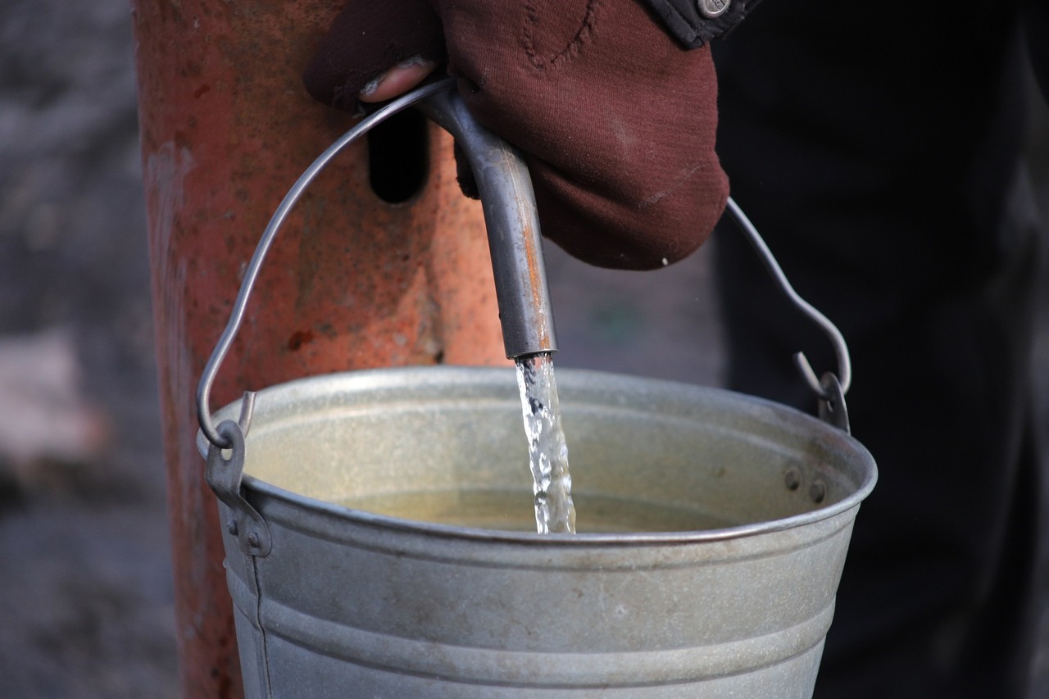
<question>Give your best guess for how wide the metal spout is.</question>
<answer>approx. 2.3 centimeters</answer>
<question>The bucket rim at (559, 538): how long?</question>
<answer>approx. 27.4 centimeters</answer>
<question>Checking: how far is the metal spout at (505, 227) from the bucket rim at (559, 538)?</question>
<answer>approx. 16.0 centimeters</answer>
